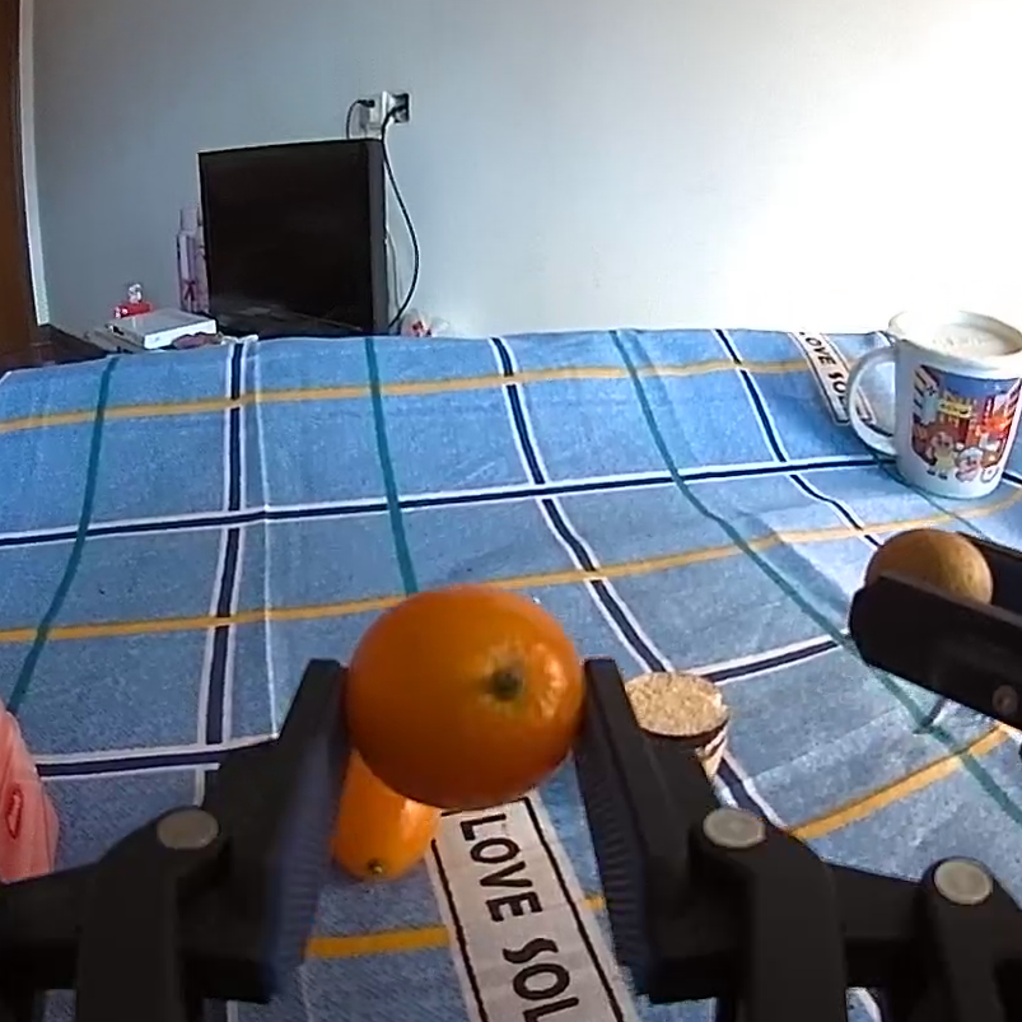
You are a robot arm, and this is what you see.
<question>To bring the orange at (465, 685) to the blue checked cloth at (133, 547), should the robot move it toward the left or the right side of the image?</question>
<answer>Left.</answer>
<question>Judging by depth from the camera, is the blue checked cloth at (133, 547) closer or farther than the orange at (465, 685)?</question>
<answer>Farther.</answer>
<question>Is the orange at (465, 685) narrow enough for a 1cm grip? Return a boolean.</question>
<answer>False</answer>
